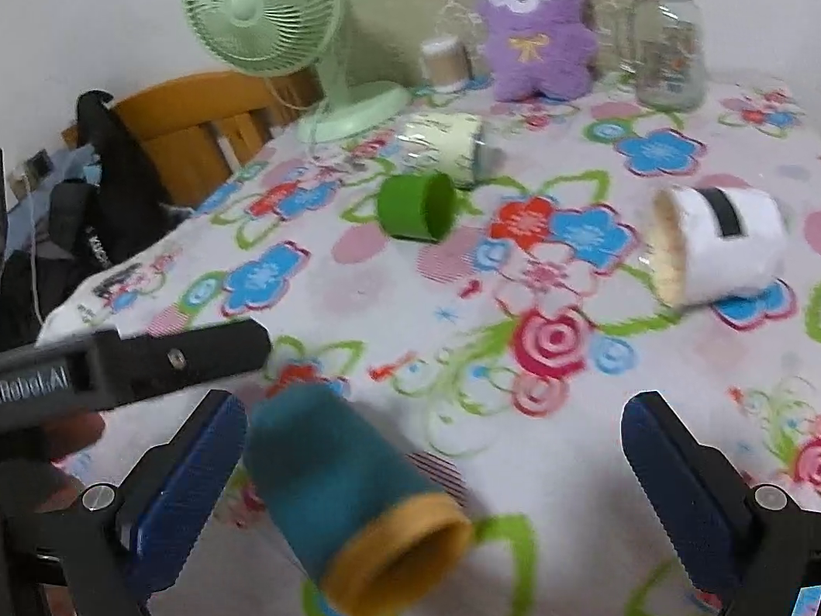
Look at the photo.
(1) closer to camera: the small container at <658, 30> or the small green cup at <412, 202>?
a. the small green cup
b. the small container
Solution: a
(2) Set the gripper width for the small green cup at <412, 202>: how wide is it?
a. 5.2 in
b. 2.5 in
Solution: b
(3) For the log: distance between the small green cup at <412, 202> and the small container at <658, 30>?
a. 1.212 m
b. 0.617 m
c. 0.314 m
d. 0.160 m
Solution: c
